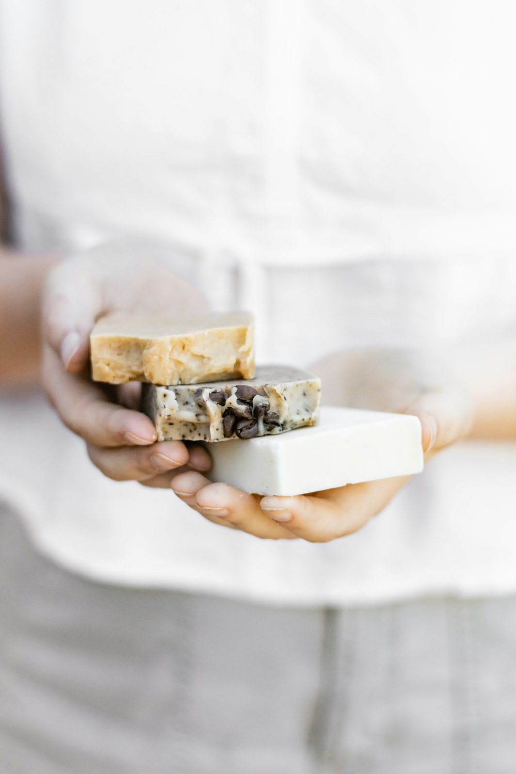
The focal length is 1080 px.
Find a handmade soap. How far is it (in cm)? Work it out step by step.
Pixel: (322, 454)
Opposite edges: (210, 473), (420, 439)
Apparent size = √((420 − 210)² + (473 − 439)²) = 213 px
Real size ≈ 8.2 cm
Depth = focal length × real size / apparent size = 1080 × 8.2 / 213 = 41.6 cm
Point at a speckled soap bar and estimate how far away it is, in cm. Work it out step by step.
Pixel: (235, 406)
Opposite edges: (148, 416), (319, 397)
Apparent size = √((319 − 148)² + (416 − 397)²) = 172 px
Real size ≈ 6.8 cm
Depth = focal length × real size / apparent size = 1080 × 6.8 / 172 = 42.7 cm
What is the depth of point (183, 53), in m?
0.50
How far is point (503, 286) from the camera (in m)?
0.52
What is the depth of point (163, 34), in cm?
50.3
